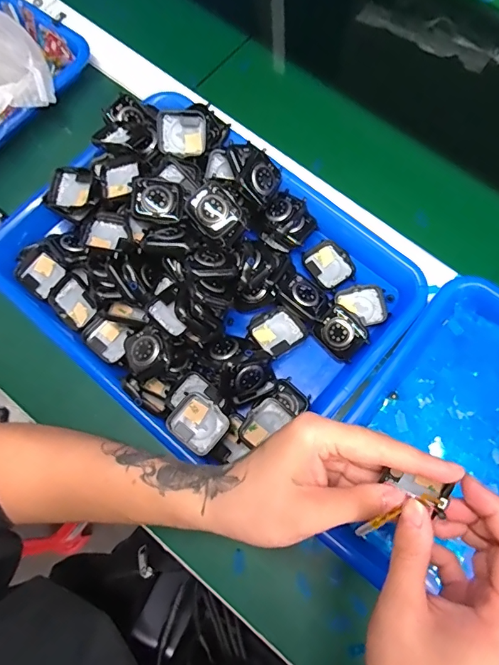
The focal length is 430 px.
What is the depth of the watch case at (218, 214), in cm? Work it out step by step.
Endpoints: (195, 192), (239, 236)
True span ≈ 5.1 cm
Apparent span = √((239 − 195)² + (236 − 192)²) = 62 px
Depth = focal length × true span ÷ apparent span = 430 × 5.1 ÷ 62 = 35.4 cm
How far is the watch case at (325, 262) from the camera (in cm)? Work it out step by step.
Endpoints: (315, 245), (343, 282)
True span ≈ 4.2 cm
Apparent span = √((343 − 315)² + (282 − 245)²) = 46 px
Depth = focal length × true span ÷ apparent span = 430 × 4.2 ÷ 46 = 39.3 cm
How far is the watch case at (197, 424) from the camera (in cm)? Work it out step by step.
Endpoints: (177, 405), (219, 441)
True span ≈ 4.3 cm
Apparent span = √((219 − 177)² + (441 − 405)²) = 55 px
Depth = focal length × true span ÷ apparent span = 430 × 4.3 ÷ 55 = 33.6 cm
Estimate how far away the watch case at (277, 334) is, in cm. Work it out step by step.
Endpoints: (257, 345), (297, 316)
True span ≈ 4.1 cm
Apparent span = √((297 − 257)² + (345 − 316)²) = 49 px
Depth = focal length × true span ÷ apparent span = 430 × 4.1 ÷ 49 = 36.0 cm
